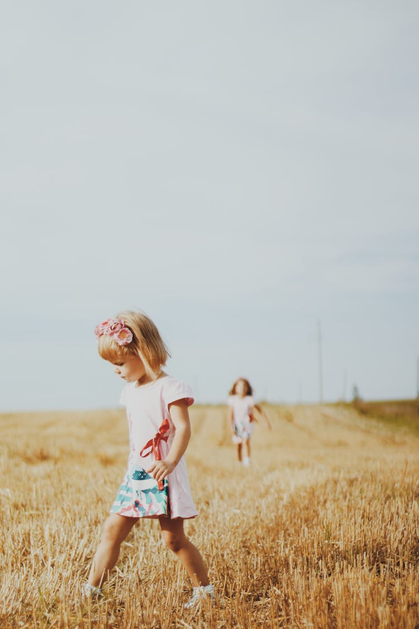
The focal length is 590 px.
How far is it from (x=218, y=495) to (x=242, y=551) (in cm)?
219

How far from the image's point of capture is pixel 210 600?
11.1 ft

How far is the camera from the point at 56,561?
3.97m

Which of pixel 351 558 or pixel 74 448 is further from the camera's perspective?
pixel 74 448

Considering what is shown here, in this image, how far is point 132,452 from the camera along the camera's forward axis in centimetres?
368

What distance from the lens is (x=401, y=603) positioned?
9.68 feet

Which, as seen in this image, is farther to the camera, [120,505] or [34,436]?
[34,436]

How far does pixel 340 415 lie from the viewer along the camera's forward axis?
3425cm

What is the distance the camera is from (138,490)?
354 cm

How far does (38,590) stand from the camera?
333 cm

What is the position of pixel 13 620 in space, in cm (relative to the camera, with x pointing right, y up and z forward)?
(-103, -160, 310)

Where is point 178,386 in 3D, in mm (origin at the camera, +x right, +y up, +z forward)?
(-188, -437, 3588)

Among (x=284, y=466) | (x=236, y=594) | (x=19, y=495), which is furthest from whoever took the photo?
(x=284, y=466)

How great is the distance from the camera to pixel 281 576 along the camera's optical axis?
377 centimetres

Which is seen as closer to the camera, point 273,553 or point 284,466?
point 273,553

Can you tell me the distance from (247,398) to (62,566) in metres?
9.15

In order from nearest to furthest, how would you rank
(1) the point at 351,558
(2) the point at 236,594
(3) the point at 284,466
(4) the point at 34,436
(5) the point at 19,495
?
1. (2) the point at 236,594
2. (1) the point at 351,558
3. (5) the point at 19,495
4. (3) the point at 284,466
5. (4) the point at 34,436

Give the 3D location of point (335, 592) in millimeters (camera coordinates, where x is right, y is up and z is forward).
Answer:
(658, -1449, 3088)

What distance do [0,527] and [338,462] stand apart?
653 centimetres

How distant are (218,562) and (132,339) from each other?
5.53ft

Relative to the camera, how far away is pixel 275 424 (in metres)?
25.8

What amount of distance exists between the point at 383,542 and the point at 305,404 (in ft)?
110

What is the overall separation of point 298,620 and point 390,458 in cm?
835
